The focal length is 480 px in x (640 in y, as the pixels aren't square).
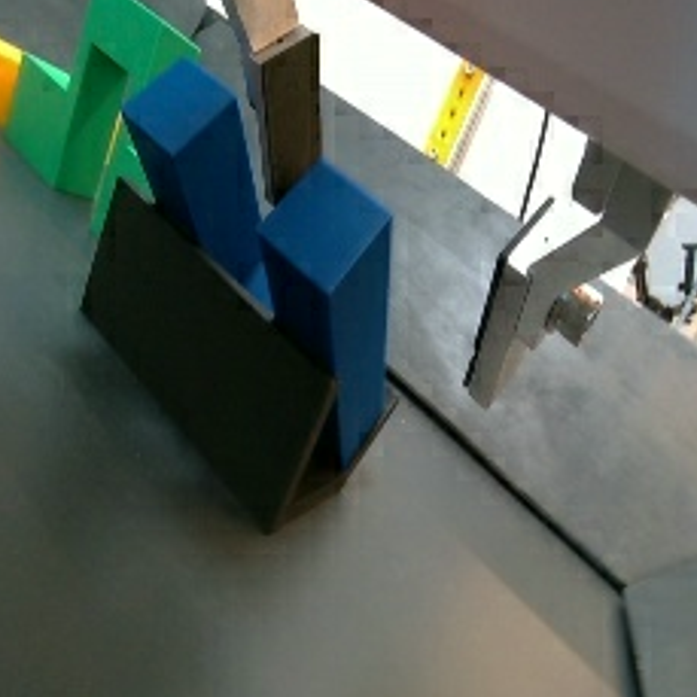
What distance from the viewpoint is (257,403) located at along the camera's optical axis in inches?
6.66

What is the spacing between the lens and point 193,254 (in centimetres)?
18.1

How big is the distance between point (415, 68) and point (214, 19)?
576mm

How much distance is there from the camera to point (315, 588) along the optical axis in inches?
6.31

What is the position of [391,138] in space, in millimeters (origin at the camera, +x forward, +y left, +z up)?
(523, -47, 172)

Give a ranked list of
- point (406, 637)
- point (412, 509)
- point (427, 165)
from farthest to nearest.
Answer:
point (427, 165), point (412, 509), point (406, 637)

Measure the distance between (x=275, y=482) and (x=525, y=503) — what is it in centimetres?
24.7

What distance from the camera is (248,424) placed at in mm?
171

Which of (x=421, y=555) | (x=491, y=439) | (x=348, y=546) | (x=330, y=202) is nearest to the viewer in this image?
(x=330, y=202)

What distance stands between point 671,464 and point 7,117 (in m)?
0.521

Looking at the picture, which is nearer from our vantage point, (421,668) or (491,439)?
(421,668)

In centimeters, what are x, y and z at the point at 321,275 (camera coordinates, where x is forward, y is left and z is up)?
(13.6, 0.8, 1.6)

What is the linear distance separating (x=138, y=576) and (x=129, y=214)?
116mm

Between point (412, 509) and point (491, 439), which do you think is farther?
point (491, 439)

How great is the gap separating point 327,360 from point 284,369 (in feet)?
0.053

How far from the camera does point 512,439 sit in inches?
14.46

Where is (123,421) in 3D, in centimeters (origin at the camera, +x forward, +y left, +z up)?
(17.0, 8.1, -2.0)

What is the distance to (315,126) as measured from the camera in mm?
156

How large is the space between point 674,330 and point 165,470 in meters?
0.440

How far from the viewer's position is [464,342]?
1.332 feet

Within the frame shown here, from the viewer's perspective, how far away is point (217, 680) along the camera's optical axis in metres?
0.116

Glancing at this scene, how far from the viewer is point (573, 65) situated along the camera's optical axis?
63 millimetres

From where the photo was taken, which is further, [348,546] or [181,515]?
[348,546]
